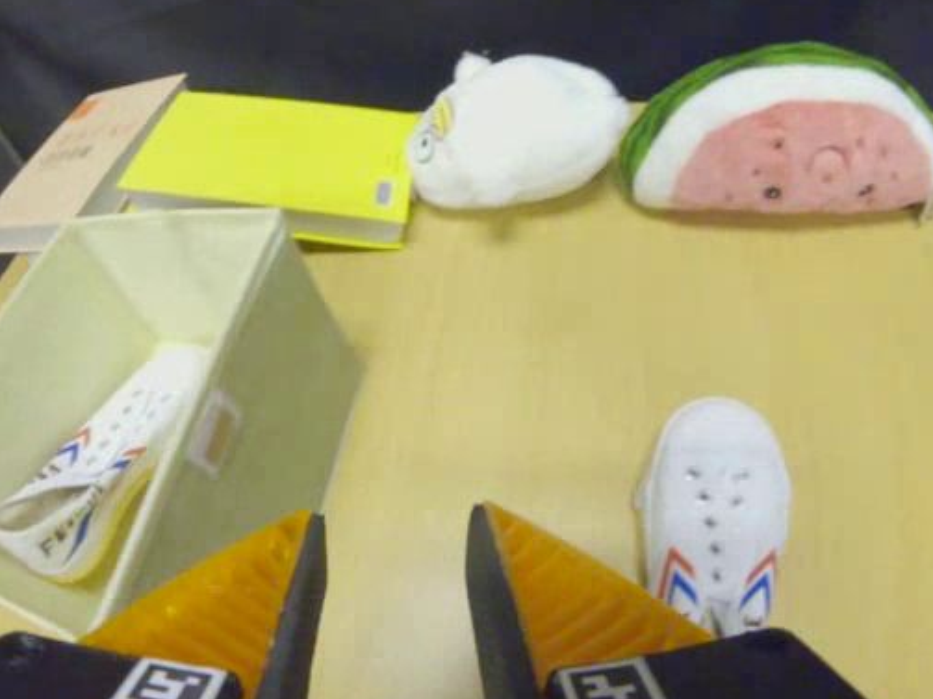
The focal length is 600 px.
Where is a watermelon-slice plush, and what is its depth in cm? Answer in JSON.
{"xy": [789, 134], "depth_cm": 37.8}
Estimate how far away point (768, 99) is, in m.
0.37
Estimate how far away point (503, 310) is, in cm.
46.1
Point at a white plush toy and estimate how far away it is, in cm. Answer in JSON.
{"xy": [516, 130], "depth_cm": 46.4}
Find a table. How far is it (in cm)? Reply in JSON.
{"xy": [533, 330], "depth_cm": 44.0}
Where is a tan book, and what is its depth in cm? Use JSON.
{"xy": [76, 162], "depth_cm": 54.7}
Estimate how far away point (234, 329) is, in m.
0.28
